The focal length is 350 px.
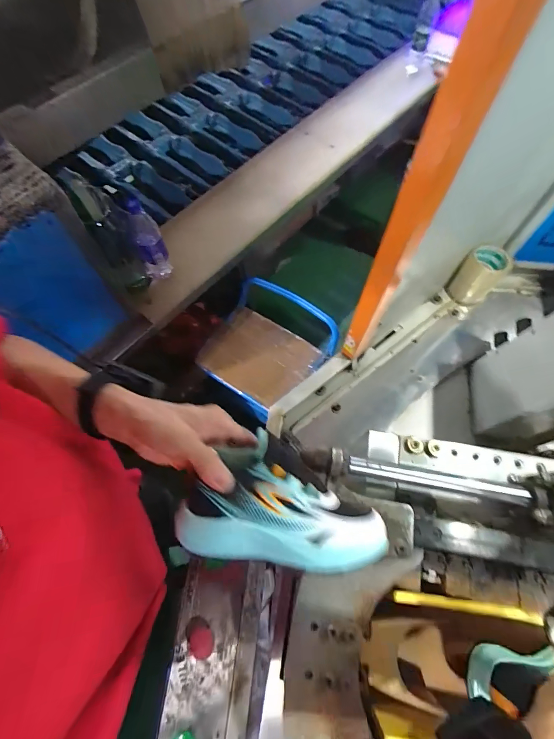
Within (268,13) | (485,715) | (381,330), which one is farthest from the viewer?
(268,13)

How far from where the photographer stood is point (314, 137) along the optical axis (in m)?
1.270

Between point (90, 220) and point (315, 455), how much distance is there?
2.207 feet

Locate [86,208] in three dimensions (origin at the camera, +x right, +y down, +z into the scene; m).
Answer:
(-0.383, -0.323, 0.696)

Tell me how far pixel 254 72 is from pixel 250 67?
0.024 meters

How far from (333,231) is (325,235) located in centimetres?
6.2

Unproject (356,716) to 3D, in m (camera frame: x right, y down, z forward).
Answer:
(0.086, 0.376, 0.374)

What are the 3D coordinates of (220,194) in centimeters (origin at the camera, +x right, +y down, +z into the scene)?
(-18.3, -56.2, 111.0)

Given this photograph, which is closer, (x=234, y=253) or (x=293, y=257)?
(x=234, y=253)

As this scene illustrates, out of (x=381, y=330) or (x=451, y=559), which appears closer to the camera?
(x=451, y=559)

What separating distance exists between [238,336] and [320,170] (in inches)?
25.28

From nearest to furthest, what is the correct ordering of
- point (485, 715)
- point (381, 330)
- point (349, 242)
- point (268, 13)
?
point (485, 715), point (381, 330), point (268, 13), point (349, 242)

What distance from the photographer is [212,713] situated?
51.9 cm

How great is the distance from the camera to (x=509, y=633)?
18.54 inches

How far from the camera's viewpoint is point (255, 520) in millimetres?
315

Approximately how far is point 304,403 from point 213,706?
1.750ft

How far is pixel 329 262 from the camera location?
74.94 inches

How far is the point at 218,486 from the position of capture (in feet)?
1.045

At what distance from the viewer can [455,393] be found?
0.819m

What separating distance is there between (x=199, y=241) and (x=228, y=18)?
532 millimetres

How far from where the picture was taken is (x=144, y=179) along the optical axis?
1309mm

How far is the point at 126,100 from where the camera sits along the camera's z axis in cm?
74.0

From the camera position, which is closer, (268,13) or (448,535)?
(448,535)
